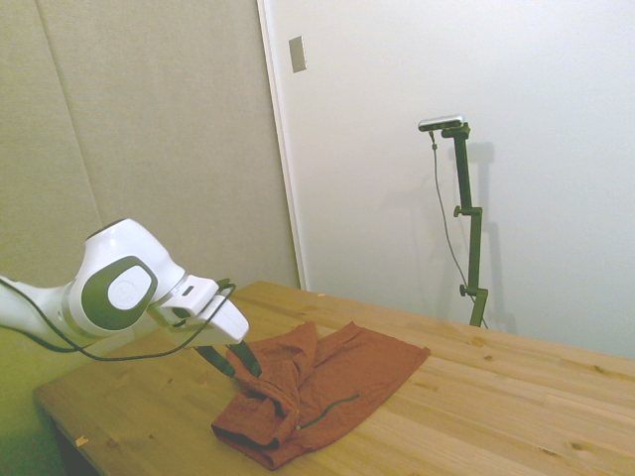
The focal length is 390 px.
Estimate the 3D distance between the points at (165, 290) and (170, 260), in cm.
4.7
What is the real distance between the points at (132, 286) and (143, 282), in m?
0.016
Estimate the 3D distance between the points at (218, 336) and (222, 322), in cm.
4.3
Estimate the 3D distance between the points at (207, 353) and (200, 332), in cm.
8.2
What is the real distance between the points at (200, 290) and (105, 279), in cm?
13.5
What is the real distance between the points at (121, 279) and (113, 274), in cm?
1.2
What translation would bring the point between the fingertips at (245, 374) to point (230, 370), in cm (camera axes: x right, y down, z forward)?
-3.1, -0.1, 1.8
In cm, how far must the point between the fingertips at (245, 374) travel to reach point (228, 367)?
3.8
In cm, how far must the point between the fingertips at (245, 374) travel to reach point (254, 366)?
5.1
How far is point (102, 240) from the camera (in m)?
0.544
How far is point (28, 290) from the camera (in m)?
0.535
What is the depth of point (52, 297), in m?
0.535
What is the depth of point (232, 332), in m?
0.587
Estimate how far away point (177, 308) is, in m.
0.580
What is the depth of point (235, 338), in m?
0.589
